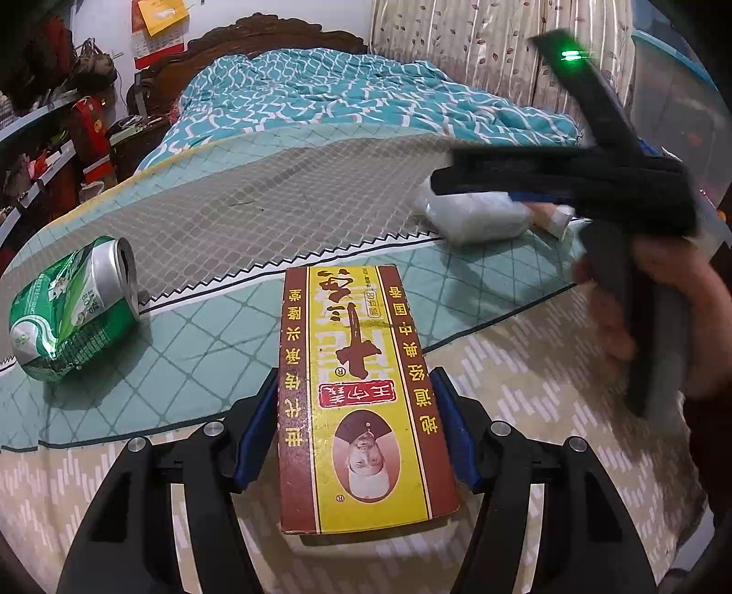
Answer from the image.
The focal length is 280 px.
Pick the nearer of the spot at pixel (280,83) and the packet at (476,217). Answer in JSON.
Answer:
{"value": "packet at (476,217)"}
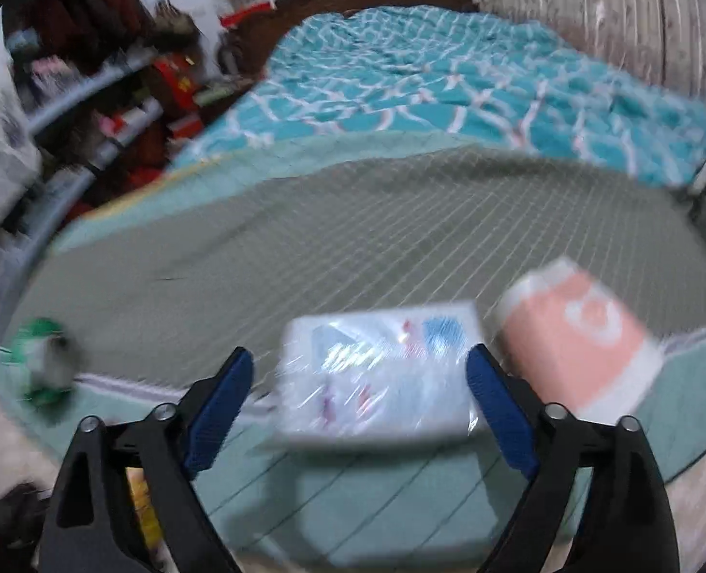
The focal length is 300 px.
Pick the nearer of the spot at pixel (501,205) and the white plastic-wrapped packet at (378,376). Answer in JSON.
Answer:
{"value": "white plastic-wrapped packet at (378,376)"}
